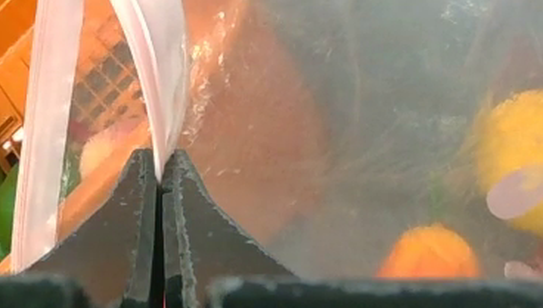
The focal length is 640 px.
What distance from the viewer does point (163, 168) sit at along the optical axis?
0.415ft

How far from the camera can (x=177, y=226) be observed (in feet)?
0.32

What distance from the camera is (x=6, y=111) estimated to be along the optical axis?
1.764 feet

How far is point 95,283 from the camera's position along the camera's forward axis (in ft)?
0.24

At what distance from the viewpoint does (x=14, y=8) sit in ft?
1.83

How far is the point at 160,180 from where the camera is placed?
0.12 m
